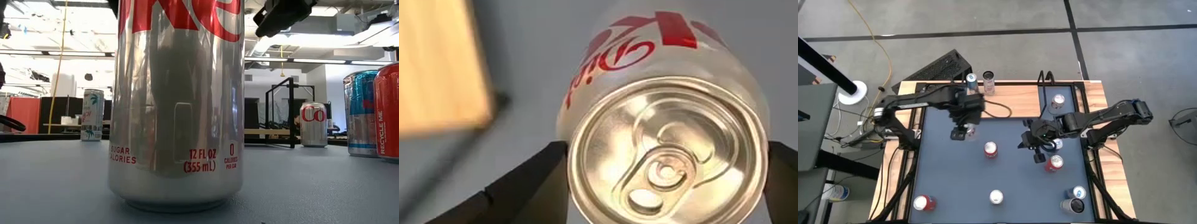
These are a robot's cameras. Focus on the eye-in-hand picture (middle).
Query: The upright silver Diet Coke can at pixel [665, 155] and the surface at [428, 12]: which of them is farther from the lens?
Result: The surface at [428, 12].
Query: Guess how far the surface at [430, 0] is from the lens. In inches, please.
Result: About 9.8 in.
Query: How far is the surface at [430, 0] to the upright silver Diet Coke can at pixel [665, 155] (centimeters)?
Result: About 21.1 cm.
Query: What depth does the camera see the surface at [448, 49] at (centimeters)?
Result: About 25.8 cm.
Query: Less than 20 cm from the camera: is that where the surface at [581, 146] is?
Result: Yes.
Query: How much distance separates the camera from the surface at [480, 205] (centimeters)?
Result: About 7.2 cm.
